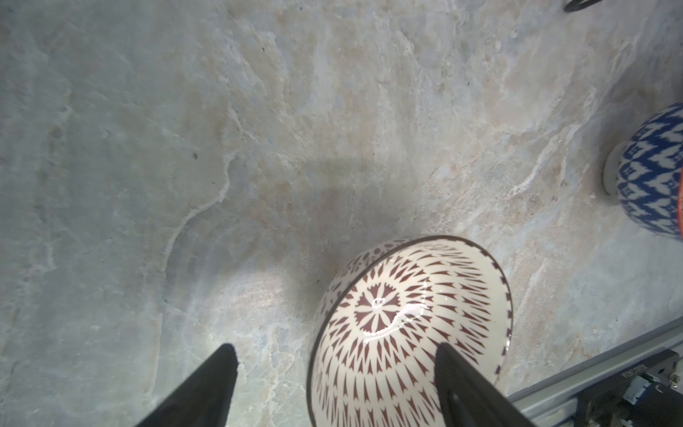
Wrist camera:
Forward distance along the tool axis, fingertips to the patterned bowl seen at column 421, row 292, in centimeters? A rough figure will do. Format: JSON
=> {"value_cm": 6}
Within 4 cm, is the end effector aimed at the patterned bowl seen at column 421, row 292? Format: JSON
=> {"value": false}
